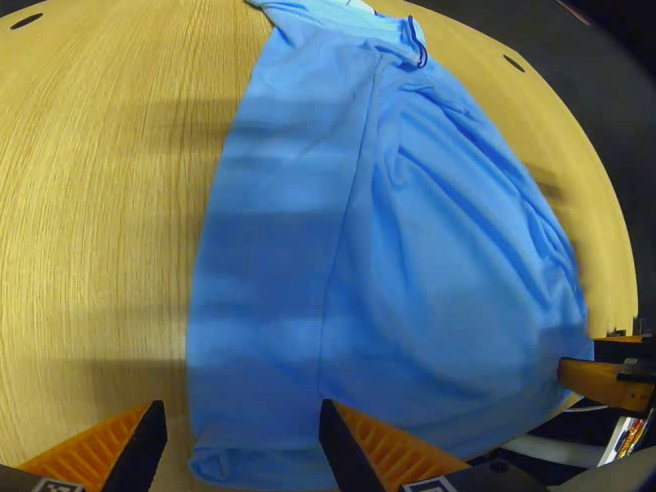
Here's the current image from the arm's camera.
### please estimate depth for the shirt at (372, 251)
[centimeters] Roughly is fine. Just the number.
21

### What's the distance from my viewpoint to the table at (23, 221)? [centimeters] Roughly is fine. Just the number.
15

### What's the depth of the surface at (177, 146) in this frame? [centimeters] Roughly is fine. Just the number.
20

### Is the surface at (115, 436) or the surface at (321, 60) the nearer one?
surface at (115, 436)

### Distance from camera: which is greater, the surface at (325, 139) or the surface at (26, 482)?
surface at (325, 139)

### I need to know which of the surface at (462, 126) and the surface at (410, 439) is farther from the camera.
surface at (462, 126)

